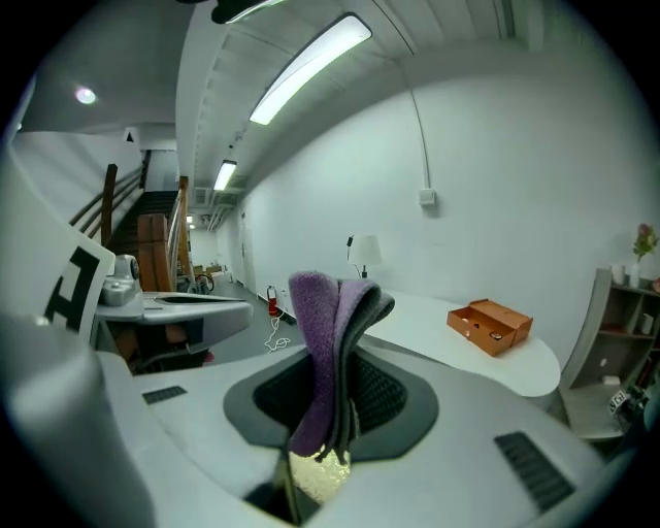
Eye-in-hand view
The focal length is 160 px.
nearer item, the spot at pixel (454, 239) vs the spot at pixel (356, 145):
the spot at pixel (454, 239)
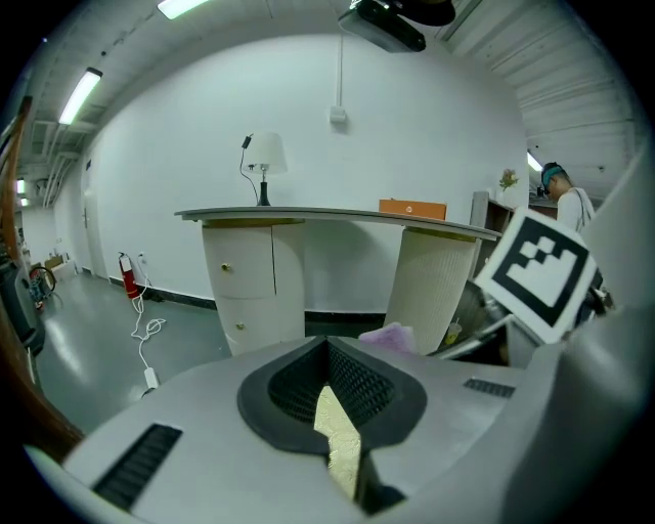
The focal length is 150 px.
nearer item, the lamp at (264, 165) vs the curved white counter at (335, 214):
the curved white counter
